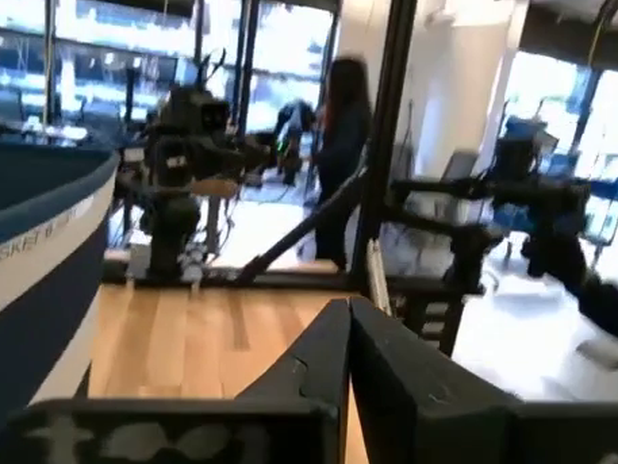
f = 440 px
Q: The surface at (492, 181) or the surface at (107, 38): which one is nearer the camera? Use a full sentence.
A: Between the surface at (492, 181) and the surface at (107, 38), the one that comes first in depth is the surface at (492, 181).
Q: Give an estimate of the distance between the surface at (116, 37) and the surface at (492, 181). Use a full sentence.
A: The real-world distance between the surface at (116, 37) and the surface at (492, 181) is approximately 321 cm.
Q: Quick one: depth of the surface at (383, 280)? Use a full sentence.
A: Looking through the camera, the surface at (383, 280) is about 80 cm away.
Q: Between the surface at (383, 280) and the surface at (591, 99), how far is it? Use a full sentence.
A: The surface at (591, 99) and the surface at (383, 280) sit about 410 cm from each other.
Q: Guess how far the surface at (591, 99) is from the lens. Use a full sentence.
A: The surface at (591, 99) has a depth from the camera of 387 cm.
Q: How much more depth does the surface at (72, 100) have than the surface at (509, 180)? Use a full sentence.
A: The distance from the camera to the surface at (72, 100) exceeds that to the surface at (509, 180) by 241 cm.
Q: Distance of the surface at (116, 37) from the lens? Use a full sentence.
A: Seen from the camera, the surface at (116, 37) lies at a depth of 320 cm.
